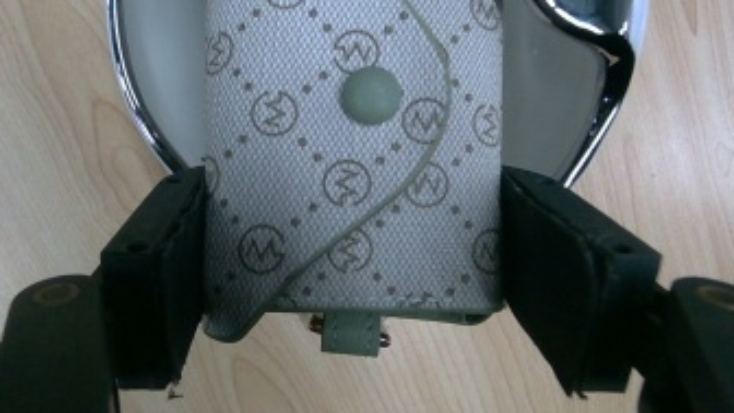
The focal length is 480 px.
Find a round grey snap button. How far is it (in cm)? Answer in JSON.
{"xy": [370, 97], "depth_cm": 7.7}
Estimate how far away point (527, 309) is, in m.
0.081
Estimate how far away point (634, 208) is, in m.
0.250
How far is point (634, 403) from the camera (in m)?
0.272
